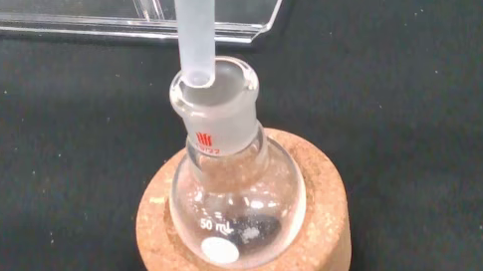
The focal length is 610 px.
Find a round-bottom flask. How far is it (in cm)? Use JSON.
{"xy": [238, 191], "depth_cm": 19.7}
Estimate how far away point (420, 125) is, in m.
0.276
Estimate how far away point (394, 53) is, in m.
0.313
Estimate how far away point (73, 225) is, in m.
0.266
